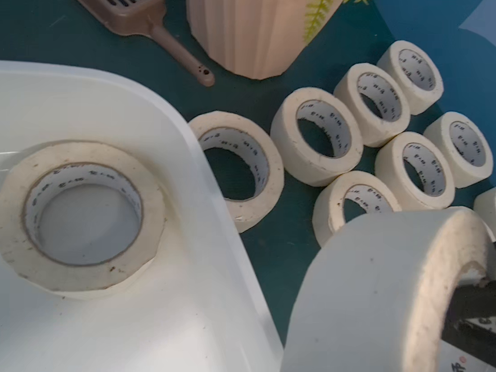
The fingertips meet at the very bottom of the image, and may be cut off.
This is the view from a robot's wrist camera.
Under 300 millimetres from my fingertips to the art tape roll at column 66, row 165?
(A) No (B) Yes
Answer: (B)
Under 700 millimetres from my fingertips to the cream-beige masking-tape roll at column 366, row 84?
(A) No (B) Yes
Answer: (B)
